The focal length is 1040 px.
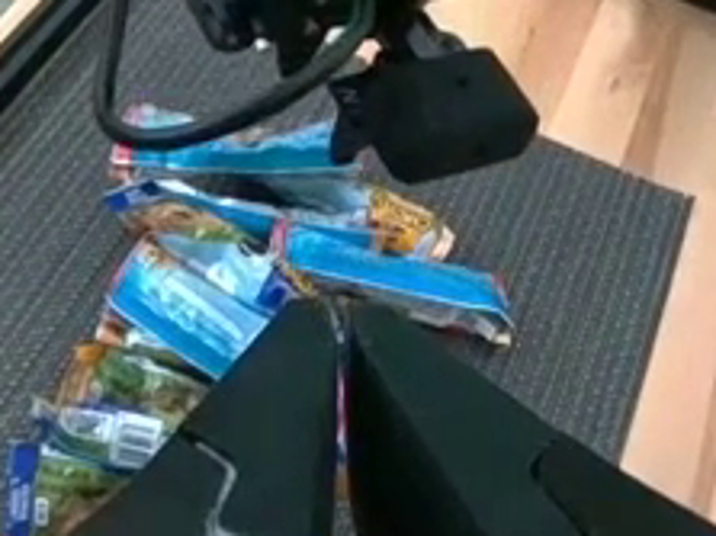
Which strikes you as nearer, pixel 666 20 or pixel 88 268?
pixel 88 268

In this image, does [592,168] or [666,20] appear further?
[666,20]

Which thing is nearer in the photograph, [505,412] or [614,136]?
[505,412]

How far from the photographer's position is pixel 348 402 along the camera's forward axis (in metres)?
0.09

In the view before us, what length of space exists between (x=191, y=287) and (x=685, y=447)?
9.67 inches

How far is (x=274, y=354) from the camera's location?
0.09 m

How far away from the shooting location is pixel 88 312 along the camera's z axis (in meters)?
0.49

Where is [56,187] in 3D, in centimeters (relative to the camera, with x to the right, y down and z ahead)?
(-15.7, -4.1, 52.4)

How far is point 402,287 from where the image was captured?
1.645ft

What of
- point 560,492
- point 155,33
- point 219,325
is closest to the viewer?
point 560,492

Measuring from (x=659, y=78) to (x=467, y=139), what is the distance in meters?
0.31

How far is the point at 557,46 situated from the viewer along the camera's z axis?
647mm

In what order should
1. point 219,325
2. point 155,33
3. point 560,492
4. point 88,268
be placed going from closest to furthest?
point 560,492 < point 219,325 < point 88,268 < point 155,33

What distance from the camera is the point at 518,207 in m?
0.57

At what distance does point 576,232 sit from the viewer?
0.57 m

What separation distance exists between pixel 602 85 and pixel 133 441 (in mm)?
365

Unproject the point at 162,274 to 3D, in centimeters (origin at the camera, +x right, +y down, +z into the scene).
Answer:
(-9.0, 0.3, 47.0)

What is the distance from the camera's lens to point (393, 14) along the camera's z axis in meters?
0.40

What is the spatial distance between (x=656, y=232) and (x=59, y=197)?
320 millimetres

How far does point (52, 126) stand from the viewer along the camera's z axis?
1.788ft

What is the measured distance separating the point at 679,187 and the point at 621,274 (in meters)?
0.07

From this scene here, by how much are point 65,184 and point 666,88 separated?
0.36 meters

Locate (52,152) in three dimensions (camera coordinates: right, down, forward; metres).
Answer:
(-0.162, -0.061, 0.536)
